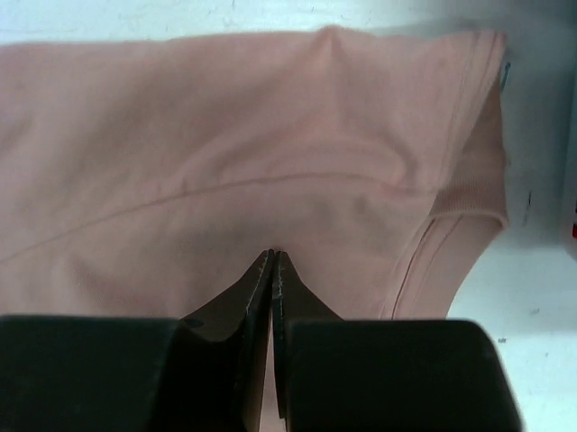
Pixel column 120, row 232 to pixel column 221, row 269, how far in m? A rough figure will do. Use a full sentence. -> Measured point to point, pixel column 120, row 232 and pixel column 221, row 269 are 0.04 meters apart.
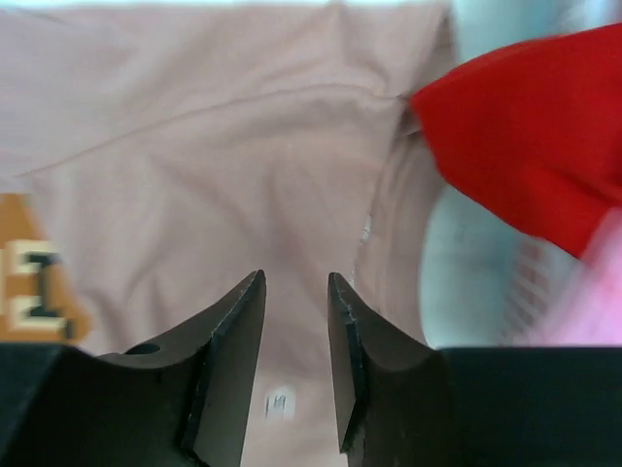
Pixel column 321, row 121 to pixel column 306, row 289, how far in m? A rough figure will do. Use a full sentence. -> Measured point to point, pixel column 321, row 121 and pixel column 306, row 289 are 0.10 meters apart.
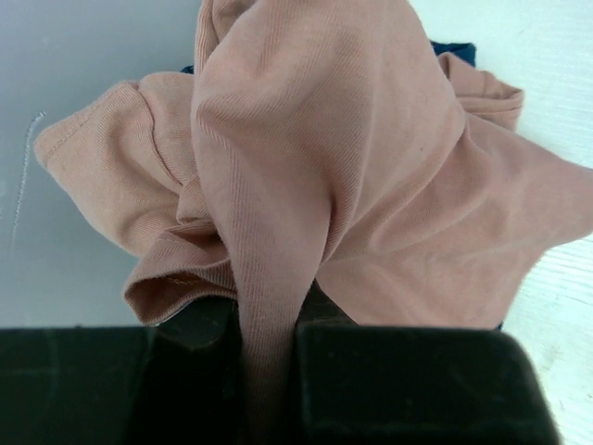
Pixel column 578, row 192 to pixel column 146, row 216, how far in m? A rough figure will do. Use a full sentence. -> Measured point to point, pixel column 578, row 192 and pixel column 146, row 216 are 0.21 meters apart.
